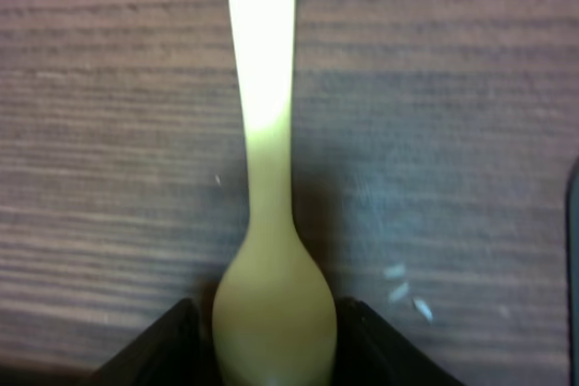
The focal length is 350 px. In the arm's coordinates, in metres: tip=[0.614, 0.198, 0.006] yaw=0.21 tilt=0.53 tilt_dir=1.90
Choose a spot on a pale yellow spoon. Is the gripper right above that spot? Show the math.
Pale yellow spoon: at (273, 311)
Where the gripper would land: (269, 319)
Gap right in the image ≈ 0.002 m
Gap up in the image ≈ 0.005 m
Image right, in the arm's axes = (cos(yaw), sin(yaw)) = (cos(0.21), sin(0.21)) = (0.978, 0.208)
Image up, in the arm's axes = (-sin(yaw), cos(yaw)) = (-0.208, 0.978)
Move = gap right × image right + gap up × image up = 0.002 × (0.978, 0.208) + 0.005 × (-0.208, 0.978) = (0.001, 0.005) m
New position = tip + move = (0.614, 0.198) + (0.001, 0.005) = (0.615, 0.203) m
Length of the move = √(0.001² + 0.005²) = 0.005 m
Lined up (within 0.02 m)? 0.005 < 0.02, so yes
